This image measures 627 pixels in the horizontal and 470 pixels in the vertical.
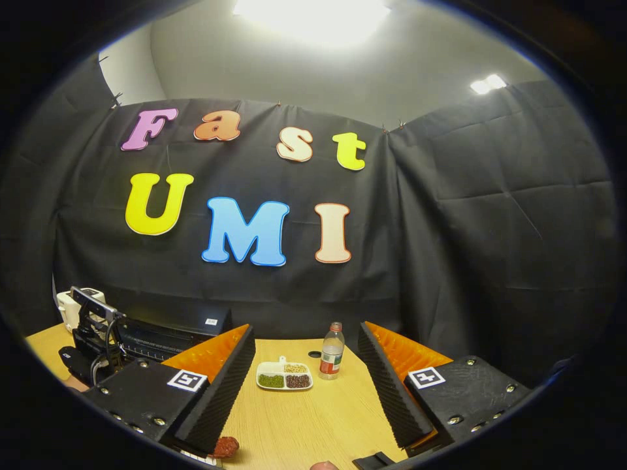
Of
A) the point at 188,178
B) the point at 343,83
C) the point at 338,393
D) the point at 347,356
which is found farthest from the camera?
the point at 343,83

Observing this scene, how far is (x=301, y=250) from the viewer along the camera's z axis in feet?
2.78

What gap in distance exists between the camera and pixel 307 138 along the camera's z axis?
0.95 meters

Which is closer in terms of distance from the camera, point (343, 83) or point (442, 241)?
point (442, 241)

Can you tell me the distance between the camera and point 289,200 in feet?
2.84

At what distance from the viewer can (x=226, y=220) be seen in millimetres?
770

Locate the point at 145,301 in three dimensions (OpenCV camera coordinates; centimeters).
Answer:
(-51.8, 23.4, 46.8)

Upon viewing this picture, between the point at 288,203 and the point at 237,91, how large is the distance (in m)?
0.93

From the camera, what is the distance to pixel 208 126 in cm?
79.1

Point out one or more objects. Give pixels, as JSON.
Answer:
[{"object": "food", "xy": [225, 446]}]

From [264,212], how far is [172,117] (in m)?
0.77

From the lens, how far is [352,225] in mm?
941

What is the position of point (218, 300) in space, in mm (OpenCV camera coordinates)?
(-362, 284, 712)

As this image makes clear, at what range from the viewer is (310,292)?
0.83 m

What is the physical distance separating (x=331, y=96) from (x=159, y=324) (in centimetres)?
157.1

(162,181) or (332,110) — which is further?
(332,110)

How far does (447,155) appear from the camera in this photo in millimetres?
809

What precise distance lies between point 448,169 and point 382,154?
430 millimetres
